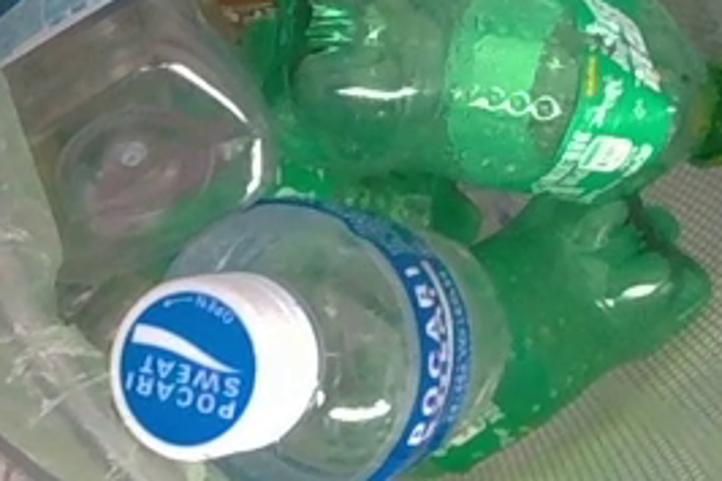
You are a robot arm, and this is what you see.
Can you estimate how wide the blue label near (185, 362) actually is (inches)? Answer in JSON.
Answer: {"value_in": 1.0}
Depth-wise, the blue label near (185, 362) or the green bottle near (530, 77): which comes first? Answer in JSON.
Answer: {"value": "blue label"}
